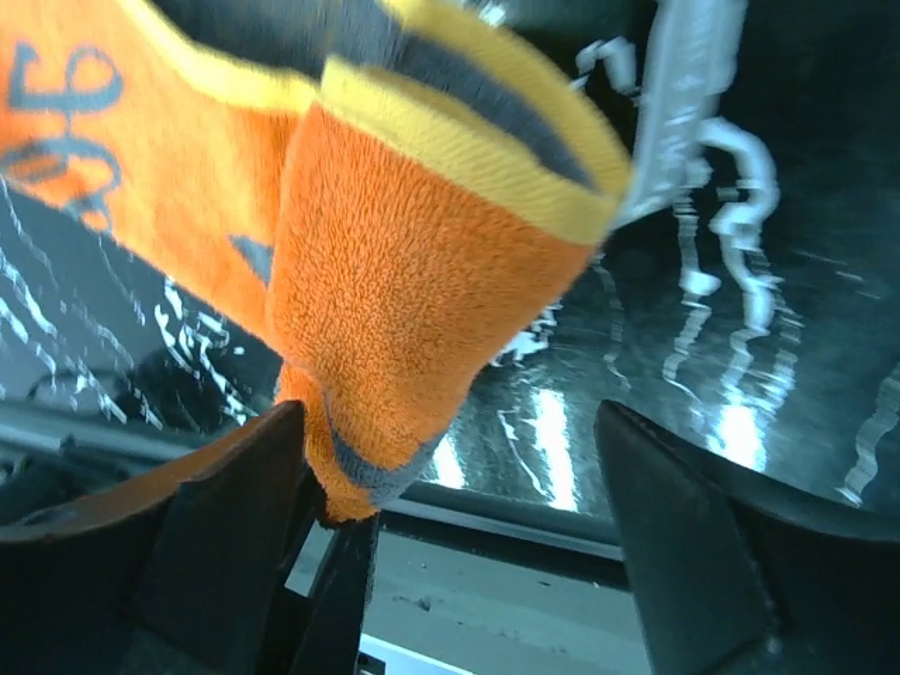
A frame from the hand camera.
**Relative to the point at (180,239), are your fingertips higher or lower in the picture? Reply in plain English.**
In the picture, the fingertips appear lower than the point at (180,239).

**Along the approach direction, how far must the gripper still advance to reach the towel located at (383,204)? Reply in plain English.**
In the gripper's forward direction, the gap from the tips to the towel measures 0.4 in.

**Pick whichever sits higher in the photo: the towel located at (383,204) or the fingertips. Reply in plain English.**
The towel located at (383,204) is higher in the photo.

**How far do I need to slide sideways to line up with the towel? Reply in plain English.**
For the fingers to line up with the towel, the hand should shift 0.5 in to the left.

